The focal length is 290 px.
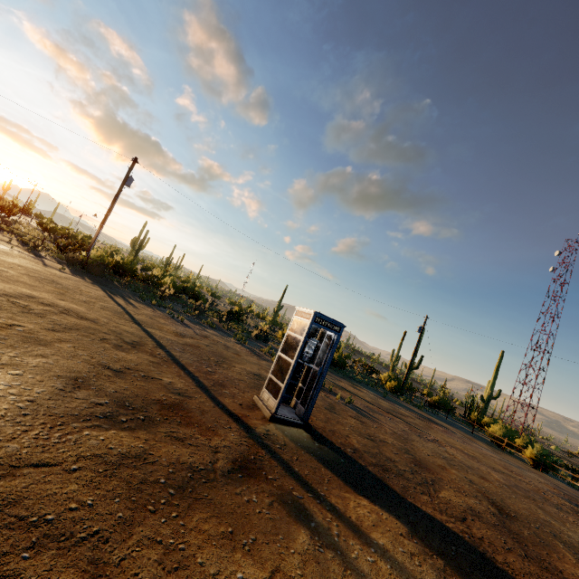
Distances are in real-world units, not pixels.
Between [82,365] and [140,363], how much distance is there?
4.87ft

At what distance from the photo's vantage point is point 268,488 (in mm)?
4012

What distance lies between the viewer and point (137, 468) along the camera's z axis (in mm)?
3287

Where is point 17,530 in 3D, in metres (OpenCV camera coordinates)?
(-2.00, 1.78, 2.13)

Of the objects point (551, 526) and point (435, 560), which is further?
point (551, 526)

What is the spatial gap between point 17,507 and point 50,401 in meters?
1.86

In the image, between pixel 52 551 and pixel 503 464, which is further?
pixel 503 464

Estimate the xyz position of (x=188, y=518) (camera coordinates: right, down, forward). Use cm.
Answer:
(-101, 230, 290)

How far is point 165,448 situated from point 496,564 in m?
5.44

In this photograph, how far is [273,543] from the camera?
305 cm

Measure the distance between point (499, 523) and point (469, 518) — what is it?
118 centimetres

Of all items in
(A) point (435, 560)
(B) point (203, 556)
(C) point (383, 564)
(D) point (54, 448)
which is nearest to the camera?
(B) point (203, 556)

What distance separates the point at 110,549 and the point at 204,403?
3.82 meters

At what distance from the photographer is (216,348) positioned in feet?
41.0

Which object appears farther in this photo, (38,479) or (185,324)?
(185,324)

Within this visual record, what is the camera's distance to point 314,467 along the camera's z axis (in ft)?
17.3

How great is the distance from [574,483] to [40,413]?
94.2 ft

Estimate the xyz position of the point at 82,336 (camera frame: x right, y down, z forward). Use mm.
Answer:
(-4786, 1100, 6703)

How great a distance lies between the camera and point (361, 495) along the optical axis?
4941 mm

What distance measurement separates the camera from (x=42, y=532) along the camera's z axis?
7.18 feet

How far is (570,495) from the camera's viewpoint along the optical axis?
13.6m

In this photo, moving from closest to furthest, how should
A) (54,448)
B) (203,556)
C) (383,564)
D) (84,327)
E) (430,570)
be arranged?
1. (203,556)
2. (54,448)
3. (383,564)
4. (430,570)
5. (84,327)

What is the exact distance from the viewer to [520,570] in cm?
466
